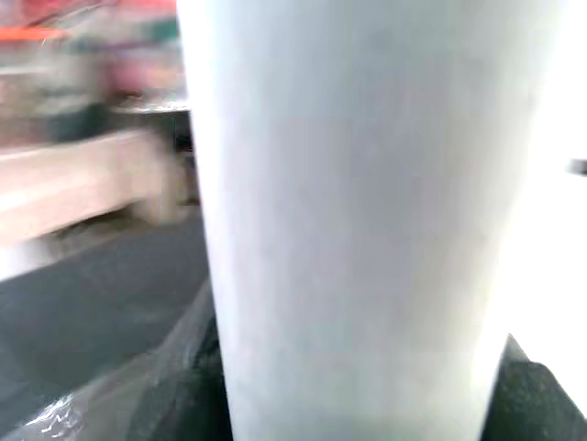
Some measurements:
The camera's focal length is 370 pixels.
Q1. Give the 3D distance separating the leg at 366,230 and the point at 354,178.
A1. 0.7 centimeters.

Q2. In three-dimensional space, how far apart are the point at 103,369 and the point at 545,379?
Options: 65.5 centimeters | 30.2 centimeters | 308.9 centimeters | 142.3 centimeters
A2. 30.2 centimeters

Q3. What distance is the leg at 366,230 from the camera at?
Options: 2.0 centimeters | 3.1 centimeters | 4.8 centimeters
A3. 4.8 centimeters

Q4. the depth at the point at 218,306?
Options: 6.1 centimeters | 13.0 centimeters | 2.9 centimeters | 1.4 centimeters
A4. 6.1 centimeters

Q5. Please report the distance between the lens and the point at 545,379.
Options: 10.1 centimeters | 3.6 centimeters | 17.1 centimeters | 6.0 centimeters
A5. 6.0 centimeters

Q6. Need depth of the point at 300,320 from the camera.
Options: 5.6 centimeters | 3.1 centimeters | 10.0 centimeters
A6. 5.6 centimeters

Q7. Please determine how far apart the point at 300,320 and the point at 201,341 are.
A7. 1.8 centimeters.

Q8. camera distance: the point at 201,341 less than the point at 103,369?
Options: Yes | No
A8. Yes

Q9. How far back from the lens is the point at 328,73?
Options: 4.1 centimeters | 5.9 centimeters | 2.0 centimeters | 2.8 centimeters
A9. 4.1 centimeters

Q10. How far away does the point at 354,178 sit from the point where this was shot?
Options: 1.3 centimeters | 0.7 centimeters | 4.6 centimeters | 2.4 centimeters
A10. 4.6 centimeters

